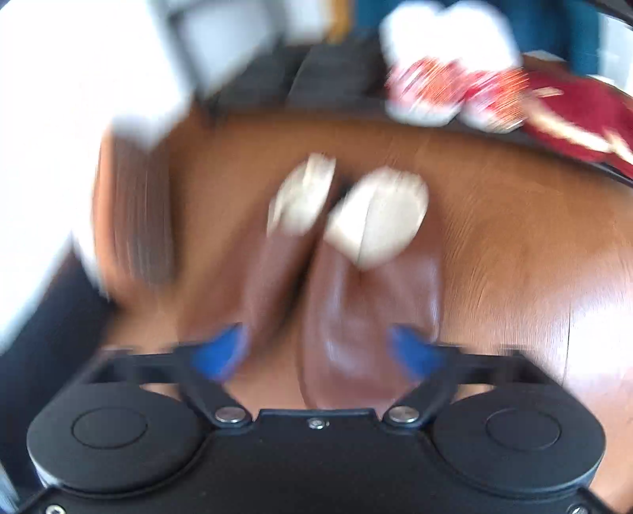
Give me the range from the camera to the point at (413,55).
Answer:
Its depth is about 31.4 centimetres.
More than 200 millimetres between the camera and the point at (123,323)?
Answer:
Yes.
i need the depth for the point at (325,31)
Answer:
52.9 centimetres.
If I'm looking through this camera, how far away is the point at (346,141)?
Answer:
The camera is 44.0 centimetres from the point at (346,141).
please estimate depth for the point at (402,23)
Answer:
Roughly 33.4 centimetres from the viewpoint.
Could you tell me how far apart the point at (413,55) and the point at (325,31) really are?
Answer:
Estimated: 35.2 centimetres.
